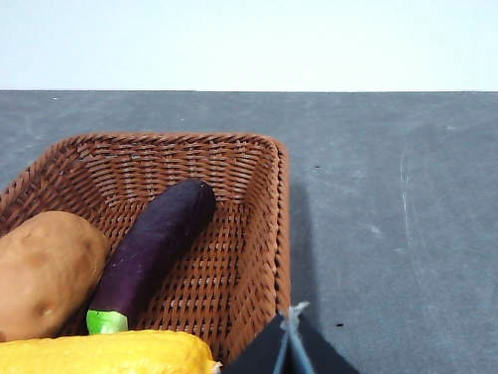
If this photo were flipped left to right, which half would the eggplant appear in, left or right? Answer: right
Reading the photo row by row from the top, which of the corn or the potato would you reach first? Answer: the potato
If a box is put right beside the eggplant on its left-hand side in the picture, is it horizontally closer to the potato than the eggplant is? Answer: yes
If this scene were split into depth-ordered layers for compositing, would the layer for the corn sit below the layer for the eggplant? Answer: no
Would the lens need a longer focus distance for the corn than for the eggplant? Answer: no
Suppose the image is mirrored so that its left and right trade places. Is the potato then on the right or left side? Answer: right
